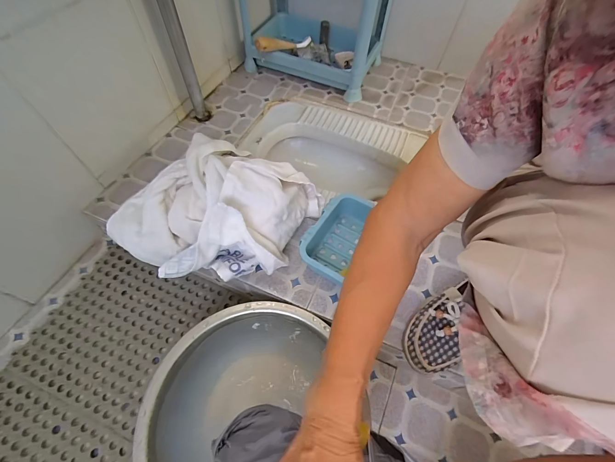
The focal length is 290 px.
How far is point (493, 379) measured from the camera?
183mm

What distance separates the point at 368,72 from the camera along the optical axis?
906 mm

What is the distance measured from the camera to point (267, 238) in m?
0.494

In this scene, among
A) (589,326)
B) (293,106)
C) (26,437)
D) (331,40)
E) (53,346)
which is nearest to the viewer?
(589,326)

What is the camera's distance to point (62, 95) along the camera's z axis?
0.506 metres

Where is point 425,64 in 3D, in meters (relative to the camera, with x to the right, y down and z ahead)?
(0.386, -0.545, 0.945)

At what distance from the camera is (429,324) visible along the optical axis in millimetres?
457

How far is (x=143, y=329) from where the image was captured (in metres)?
0.570

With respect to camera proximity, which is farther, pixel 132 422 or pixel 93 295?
pixel 93 295

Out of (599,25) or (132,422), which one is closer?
(599,25)

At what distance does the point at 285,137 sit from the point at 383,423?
0.689 metres

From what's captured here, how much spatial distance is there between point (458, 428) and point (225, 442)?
1.357 ft

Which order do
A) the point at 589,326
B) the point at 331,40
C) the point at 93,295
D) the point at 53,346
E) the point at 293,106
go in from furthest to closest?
the point at 331,40 → the point at 293,106 → the point at 93,295 → the point at 53,346 → the point at 589,326

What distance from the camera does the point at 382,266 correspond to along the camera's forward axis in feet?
1.015

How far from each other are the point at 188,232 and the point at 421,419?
526mm

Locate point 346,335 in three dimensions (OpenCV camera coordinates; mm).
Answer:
(40, 106, 293)

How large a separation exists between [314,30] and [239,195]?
2.739 feet

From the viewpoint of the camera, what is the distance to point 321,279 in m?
0.532

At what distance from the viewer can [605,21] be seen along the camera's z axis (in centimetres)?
13.3

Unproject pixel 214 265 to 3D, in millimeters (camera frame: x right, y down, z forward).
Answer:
(-163, 61, 505)

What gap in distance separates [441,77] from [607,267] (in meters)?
0.979

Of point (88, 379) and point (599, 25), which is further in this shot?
point (88, 379)

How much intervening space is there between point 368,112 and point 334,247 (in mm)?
456
